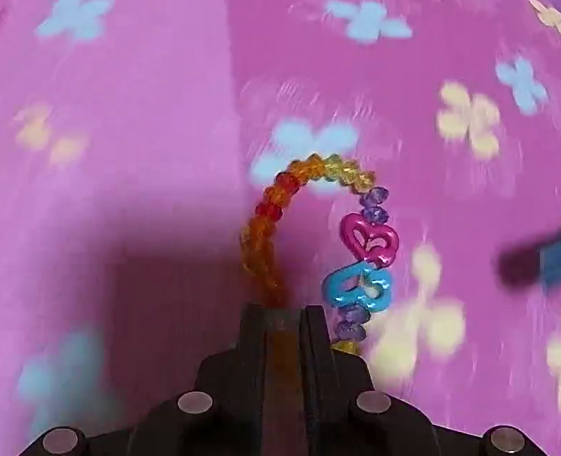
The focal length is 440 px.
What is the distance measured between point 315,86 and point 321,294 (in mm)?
90

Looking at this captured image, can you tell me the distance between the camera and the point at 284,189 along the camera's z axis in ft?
0.499

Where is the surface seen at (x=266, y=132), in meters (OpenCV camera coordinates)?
(-0.005, -0.037, 0.166)

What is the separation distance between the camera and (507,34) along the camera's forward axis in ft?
0.742

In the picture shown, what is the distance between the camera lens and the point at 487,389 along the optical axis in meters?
0.142

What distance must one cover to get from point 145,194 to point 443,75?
0.500ft

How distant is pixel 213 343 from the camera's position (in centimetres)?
13.4

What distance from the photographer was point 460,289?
155 millimetres

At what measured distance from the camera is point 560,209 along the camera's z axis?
18.0 cm

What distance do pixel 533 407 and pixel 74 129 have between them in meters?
0.212

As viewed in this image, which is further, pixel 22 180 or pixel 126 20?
pixel 126 20

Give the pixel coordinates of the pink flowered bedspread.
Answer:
(144,52)

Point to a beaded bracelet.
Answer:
[321,214]

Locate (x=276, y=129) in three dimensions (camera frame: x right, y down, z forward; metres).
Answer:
(-0.002, -0.038, 0.168)

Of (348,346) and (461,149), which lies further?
(461,149)

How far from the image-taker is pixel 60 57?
0.165 meters

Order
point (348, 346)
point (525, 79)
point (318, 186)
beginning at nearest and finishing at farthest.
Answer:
point (348, 346)
point (318, 186)
point (525, 79)

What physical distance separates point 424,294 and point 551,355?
6.7cm

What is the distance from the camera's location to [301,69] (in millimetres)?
182
